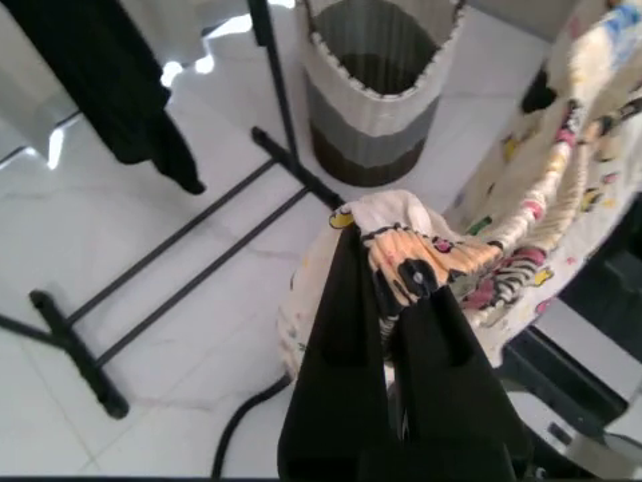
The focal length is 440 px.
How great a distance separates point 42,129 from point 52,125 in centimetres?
3.7

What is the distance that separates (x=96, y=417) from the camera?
97.3cm

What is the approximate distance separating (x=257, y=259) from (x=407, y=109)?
0.53 m

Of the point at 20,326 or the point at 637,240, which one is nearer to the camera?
the point at 637,240

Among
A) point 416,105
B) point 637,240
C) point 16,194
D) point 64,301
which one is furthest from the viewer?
point 16,194

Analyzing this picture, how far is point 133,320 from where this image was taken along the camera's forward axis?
106.8 cm

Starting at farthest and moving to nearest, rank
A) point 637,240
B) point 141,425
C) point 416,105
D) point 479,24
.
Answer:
point 479,24 > point 141,425 > point 416,105 > point 637,240

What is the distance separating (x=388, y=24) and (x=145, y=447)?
1.16 meters

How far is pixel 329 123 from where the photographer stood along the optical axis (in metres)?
0.98

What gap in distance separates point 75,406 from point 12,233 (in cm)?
52.1

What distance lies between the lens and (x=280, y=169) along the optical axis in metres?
1.24

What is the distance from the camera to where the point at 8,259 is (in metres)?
1.16

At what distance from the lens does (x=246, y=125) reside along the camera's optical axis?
1.32 metres

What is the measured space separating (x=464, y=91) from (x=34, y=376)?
54.35 inches

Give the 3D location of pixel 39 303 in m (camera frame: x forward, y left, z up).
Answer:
(1.069, 0.676, -0.150)

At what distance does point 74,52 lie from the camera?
0.56 meters

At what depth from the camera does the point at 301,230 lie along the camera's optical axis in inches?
45.08

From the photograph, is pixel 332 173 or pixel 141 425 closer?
pixel 141 425

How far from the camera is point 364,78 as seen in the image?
1253 millimetres

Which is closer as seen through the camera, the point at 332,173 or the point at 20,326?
the point at 20,326

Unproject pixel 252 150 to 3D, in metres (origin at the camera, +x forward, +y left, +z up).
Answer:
(1.273, 0.197, 0.262)

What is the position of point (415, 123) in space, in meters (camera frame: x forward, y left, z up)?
(0.935, -0.206, 0.253)

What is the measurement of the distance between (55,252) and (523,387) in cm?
115.5
